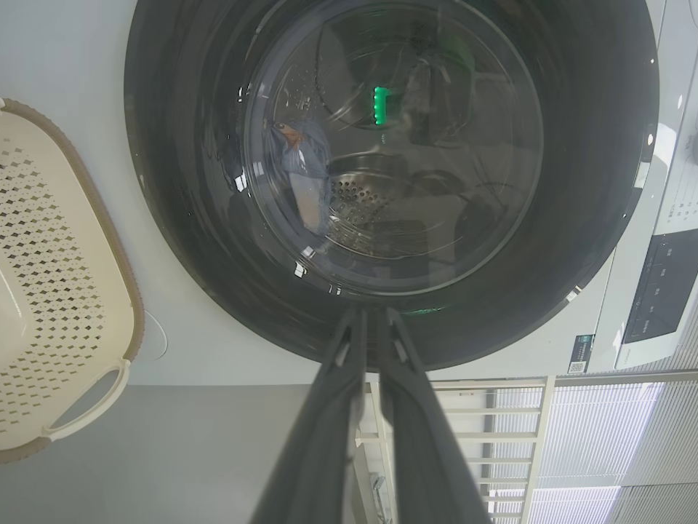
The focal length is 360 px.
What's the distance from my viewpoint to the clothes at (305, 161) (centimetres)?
The clothes at (305, 161) sits about 40.1 centimetres away.

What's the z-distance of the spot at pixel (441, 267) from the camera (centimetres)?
It's about 39.0 centimetres away.

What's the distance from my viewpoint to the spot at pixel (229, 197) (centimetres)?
That's 34.7 centimetres.

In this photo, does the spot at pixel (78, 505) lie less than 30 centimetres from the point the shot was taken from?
No

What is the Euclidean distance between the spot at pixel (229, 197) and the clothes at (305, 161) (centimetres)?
It comes to 9.9 centimetres.

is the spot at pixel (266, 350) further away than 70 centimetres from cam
No

